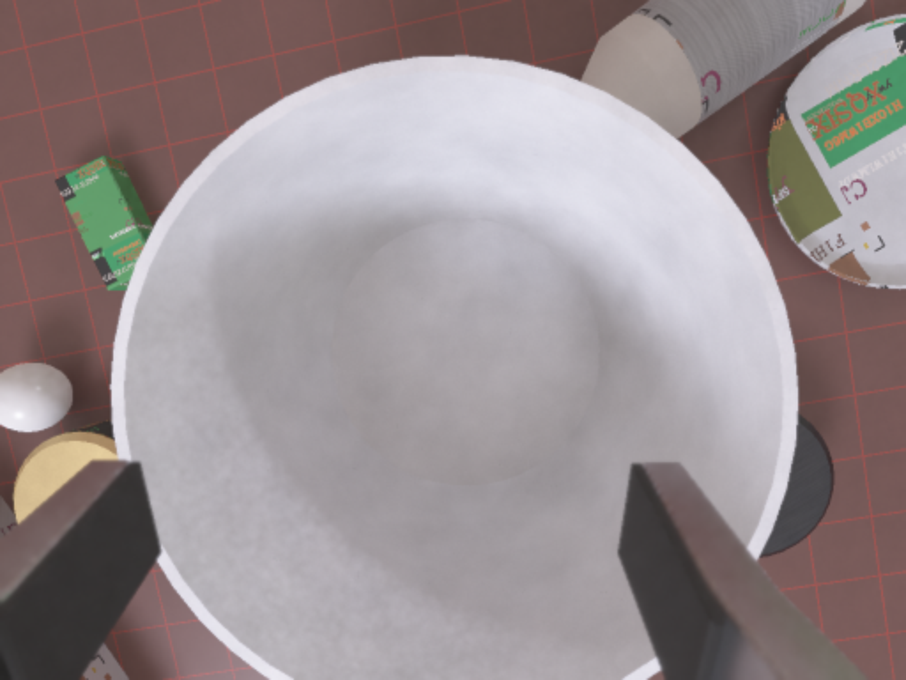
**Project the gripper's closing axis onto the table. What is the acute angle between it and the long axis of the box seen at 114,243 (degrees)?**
65

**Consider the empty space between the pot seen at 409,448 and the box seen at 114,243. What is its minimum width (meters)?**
0.092

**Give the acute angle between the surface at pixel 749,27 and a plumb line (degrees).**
70

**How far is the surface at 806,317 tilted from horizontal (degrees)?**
0

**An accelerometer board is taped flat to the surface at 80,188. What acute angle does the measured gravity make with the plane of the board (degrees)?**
90

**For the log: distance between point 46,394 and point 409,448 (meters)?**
0.206

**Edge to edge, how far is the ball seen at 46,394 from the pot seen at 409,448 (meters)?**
0.140

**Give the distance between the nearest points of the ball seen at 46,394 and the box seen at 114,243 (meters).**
0.058

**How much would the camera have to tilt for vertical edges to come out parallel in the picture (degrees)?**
84

